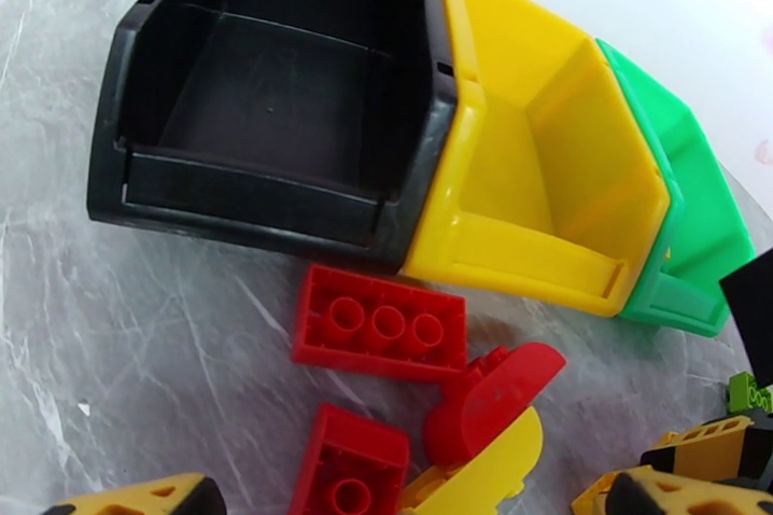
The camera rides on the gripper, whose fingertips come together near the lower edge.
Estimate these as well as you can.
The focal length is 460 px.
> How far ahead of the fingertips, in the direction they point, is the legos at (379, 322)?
8.4 cm
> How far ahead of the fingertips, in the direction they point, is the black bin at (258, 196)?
8.2 cm
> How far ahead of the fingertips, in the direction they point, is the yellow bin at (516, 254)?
10.8 cm
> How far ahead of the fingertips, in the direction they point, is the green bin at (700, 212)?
21.6 cm
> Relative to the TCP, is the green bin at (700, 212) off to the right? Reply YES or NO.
YES
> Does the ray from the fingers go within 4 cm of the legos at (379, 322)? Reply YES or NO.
YES
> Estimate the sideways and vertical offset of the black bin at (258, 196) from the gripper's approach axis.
5.5 cm to the left / 4.4 cm up
